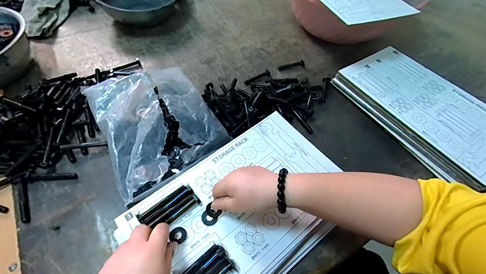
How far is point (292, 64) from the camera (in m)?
0.600
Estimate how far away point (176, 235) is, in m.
0.340
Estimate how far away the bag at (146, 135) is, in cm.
46.2
